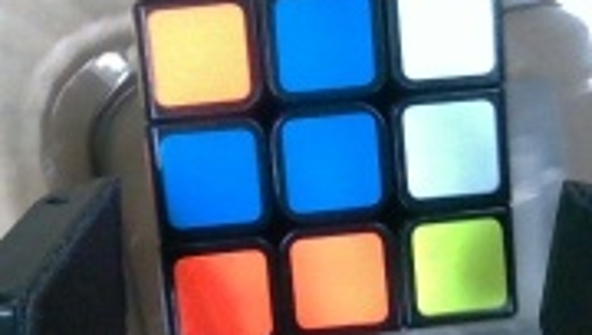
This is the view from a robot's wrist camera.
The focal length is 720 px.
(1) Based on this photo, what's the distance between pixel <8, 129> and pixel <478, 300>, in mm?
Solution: 117 mm
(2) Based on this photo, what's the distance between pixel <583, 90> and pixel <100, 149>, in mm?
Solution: 118 mm
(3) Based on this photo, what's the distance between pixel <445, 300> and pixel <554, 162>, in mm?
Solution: 78 mm
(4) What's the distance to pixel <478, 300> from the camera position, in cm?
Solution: 11.4 cm
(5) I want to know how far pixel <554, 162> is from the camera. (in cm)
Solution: 17.7 cm
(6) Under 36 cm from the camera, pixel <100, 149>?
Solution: yes
